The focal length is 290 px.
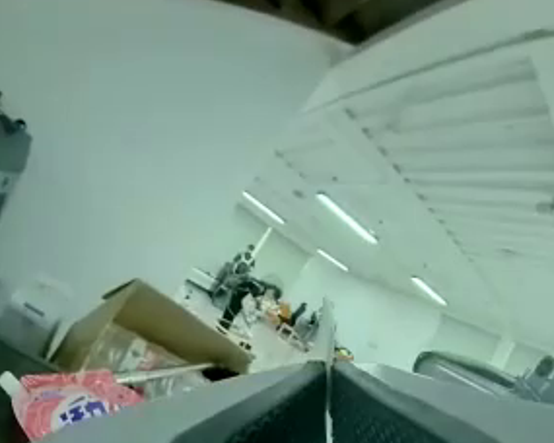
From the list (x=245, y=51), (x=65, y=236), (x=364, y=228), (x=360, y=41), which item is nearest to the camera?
(x=65, y=236)

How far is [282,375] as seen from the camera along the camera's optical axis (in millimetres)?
95

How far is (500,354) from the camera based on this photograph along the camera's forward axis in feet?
13.766

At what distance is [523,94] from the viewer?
1.185 m

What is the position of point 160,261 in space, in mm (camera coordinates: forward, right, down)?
(1360, -552, 188)

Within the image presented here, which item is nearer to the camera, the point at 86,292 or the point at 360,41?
the point at 86,292

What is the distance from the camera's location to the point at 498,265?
9.592 ft

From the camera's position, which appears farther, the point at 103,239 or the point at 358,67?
the point at 358,67

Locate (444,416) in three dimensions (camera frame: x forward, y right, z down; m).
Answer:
(0.058, 0.040, 0.049)

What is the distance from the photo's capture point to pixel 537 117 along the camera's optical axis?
122.8 cm

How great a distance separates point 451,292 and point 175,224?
4.995m

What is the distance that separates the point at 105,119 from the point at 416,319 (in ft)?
20.960

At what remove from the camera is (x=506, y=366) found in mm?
4023

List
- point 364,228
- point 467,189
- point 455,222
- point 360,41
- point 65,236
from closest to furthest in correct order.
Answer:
point 65,236
point 360,41
point 467,189
point 455,222
point 364,228

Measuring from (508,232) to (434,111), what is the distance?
154.3 centimetres

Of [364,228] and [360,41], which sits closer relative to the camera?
[360,41]

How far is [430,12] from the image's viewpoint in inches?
40.18

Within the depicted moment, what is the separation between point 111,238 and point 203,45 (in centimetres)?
95.6

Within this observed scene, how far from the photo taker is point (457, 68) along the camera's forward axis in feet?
3.640

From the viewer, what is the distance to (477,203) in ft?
7.502

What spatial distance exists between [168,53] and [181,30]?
12.9cm

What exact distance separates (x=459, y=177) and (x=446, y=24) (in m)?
1.527

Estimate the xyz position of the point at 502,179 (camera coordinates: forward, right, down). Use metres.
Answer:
(1.833, 1.704, -0.320)
